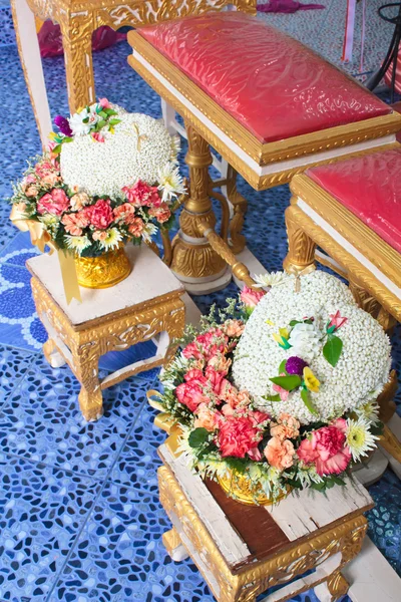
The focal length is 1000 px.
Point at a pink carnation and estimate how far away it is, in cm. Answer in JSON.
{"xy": [327, 448], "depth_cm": 148.1}
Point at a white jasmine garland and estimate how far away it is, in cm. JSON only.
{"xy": [333, 381], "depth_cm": 148.6}
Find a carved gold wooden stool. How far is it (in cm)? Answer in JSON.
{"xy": [107, 320], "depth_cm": 198.7}
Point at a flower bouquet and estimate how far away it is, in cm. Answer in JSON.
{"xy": [279, 387], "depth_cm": 149.1}
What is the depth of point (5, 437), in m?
2.087
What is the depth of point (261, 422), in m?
1.513
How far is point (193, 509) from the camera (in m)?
1.597
